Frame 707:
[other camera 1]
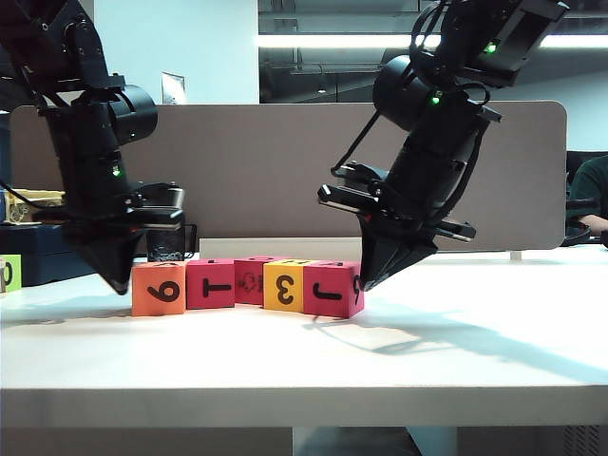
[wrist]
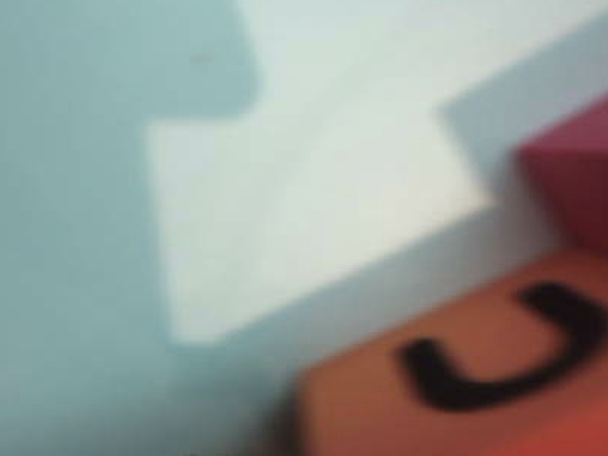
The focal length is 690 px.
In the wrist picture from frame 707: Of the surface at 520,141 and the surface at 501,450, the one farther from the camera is the surface at 520,141.
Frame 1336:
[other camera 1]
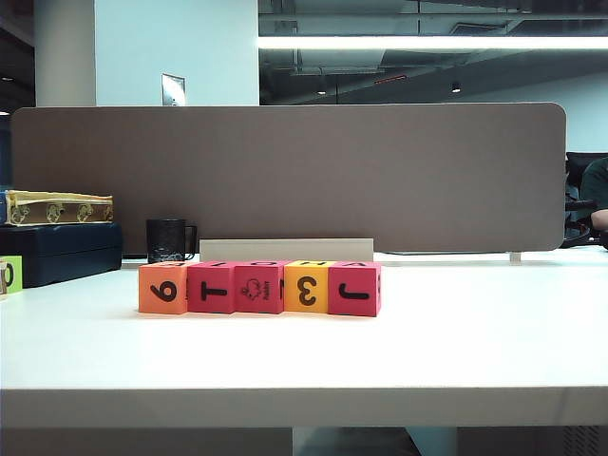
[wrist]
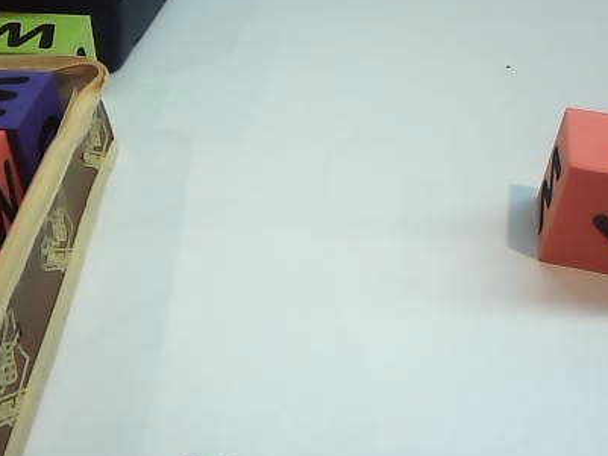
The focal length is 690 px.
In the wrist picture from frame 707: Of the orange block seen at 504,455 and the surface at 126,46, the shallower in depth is the orange block seen at 504,455.
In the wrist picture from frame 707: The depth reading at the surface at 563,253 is 11.0 centimetres.
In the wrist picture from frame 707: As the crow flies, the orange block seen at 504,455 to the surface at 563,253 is 5.0 centimetres.
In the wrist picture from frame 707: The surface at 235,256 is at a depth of 11.6 centimetres.
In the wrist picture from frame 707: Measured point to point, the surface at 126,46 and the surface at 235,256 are 3.9 centimetres apart.
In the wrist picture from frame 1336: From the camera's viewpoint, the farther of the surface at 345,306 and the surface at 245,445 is the surface at 345,306.
